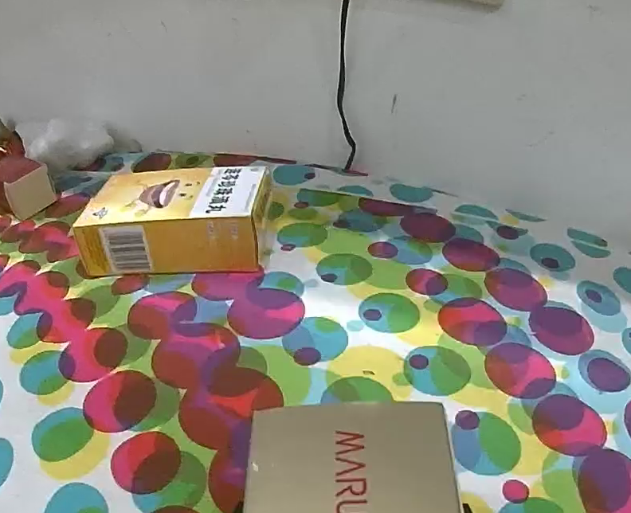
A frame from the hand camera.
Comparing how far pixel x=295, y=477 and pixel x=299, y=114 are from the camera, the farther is pixel x=299, y=114.
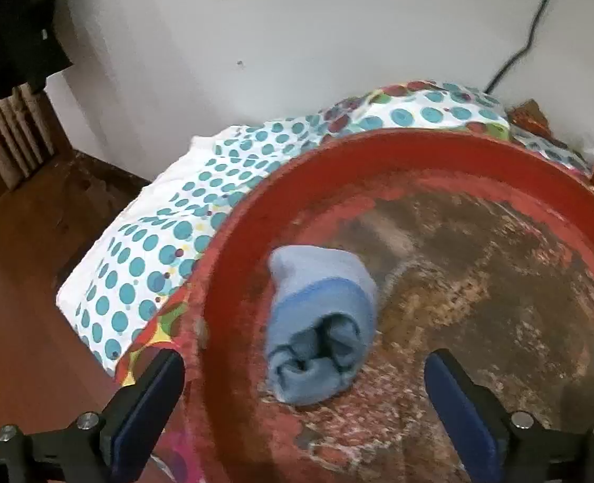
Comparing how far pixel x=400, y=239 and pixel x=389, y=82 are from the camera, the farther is pixel x=389, y=82.
